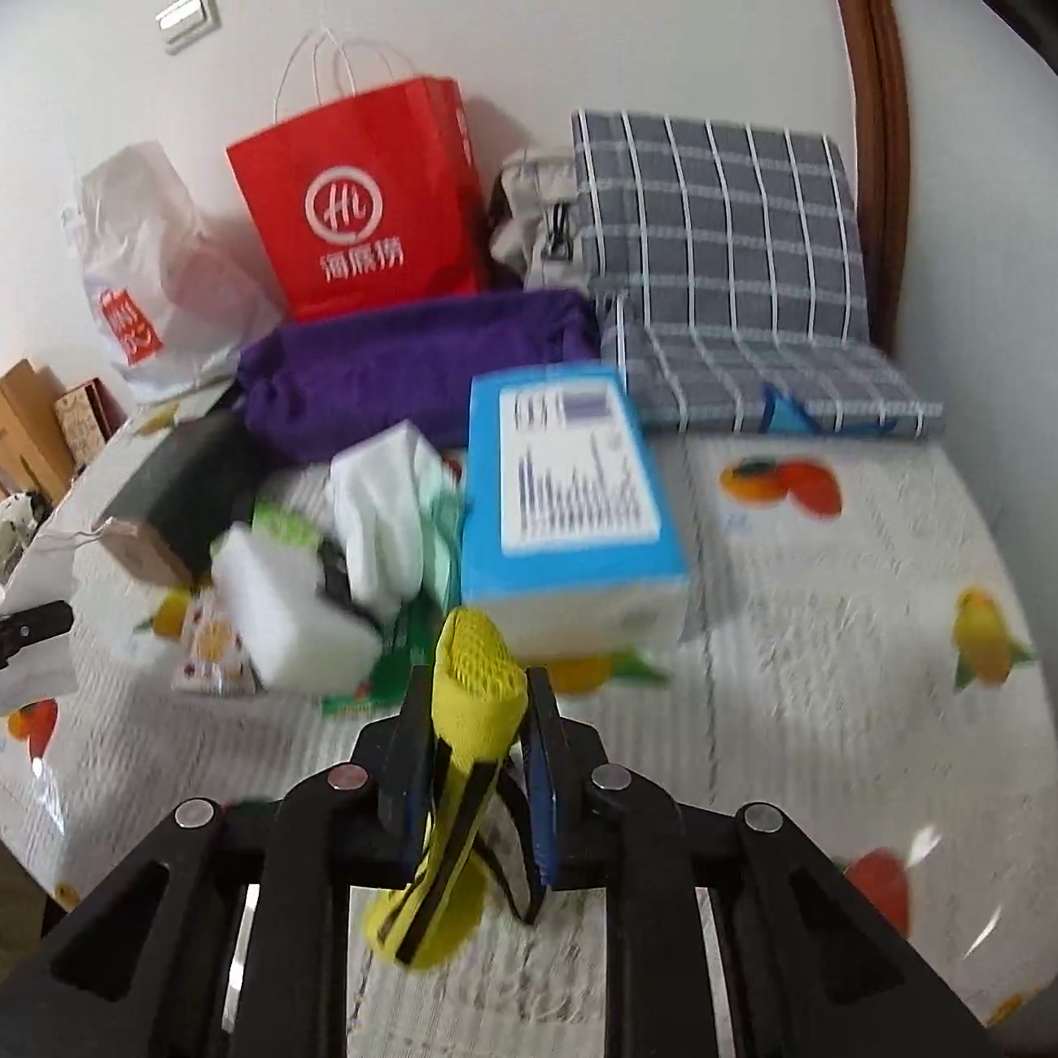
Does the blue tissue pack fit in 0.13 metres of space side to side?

yes

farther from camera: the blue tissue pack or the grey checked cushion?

the grey checked cushion

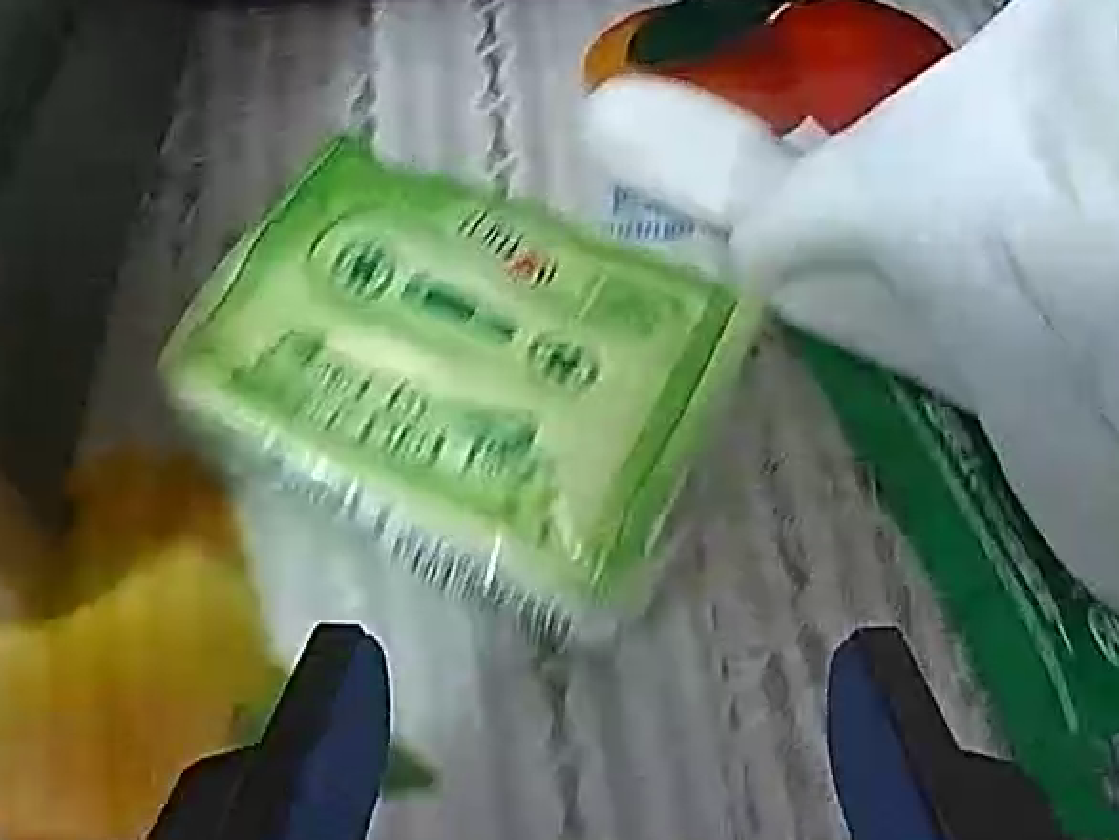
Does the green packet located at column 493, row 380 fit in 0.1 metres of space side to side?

yes

